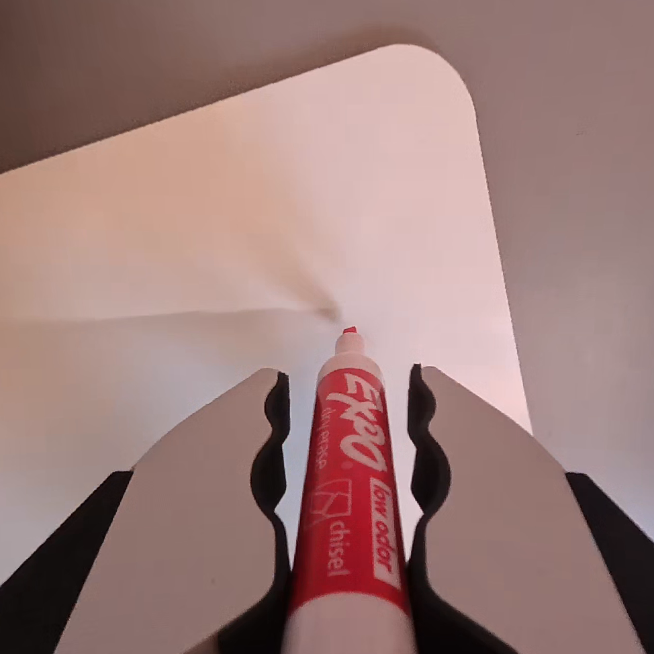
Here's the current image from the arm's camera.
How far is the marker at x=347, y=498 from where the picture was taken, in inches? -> 3.2 inches
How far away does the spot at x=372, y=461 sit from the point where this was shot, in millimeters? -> 92 millimeters
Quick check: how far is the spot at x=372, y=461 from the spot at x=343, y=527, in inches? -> 0.7 inches
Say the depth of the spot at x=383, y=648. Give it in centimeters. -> 5.9 centimeters
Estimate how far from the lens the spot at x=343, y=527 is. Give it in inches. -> 3.0 inches
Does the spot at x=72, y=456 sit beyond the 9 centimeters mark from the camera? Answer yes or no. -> Yes
